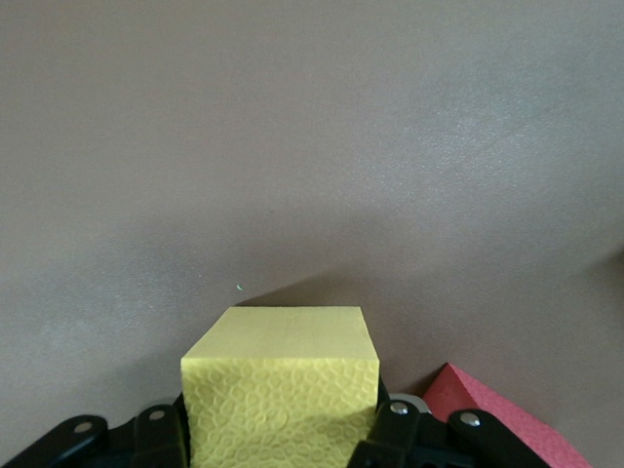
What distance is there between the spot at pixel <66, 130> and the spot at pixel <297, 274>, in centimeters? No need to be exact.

13 centimeters

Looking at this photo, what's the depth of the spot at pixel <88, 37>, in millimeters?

172 millimeters

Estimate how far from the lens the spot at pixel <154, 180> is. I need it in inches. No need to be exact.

7 inches

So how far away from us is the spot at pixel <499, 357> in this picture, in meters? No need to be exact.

0.17 meters

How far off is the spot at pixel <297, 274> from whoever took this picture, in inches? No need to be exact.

7 inches

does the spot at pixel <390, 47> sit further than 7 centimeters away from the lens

yes

